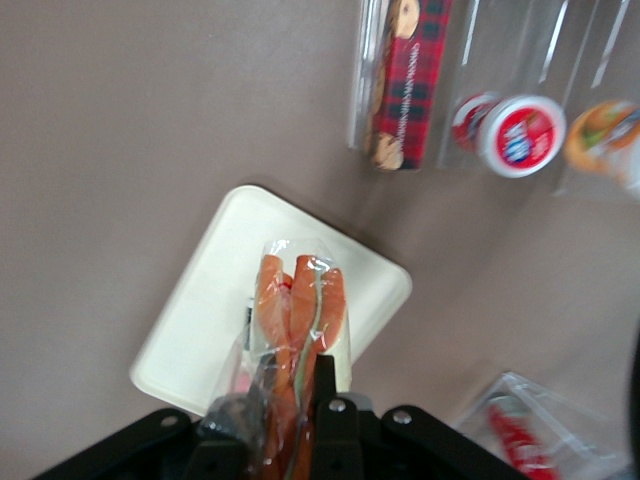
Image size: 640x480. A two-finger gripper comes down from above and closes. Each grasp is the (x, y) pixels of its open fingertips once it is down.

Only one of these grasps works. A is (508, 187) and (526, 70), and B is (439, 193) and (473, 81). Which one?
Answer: A

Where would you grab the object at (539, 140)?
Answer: [[484, 178], [533, 80]]

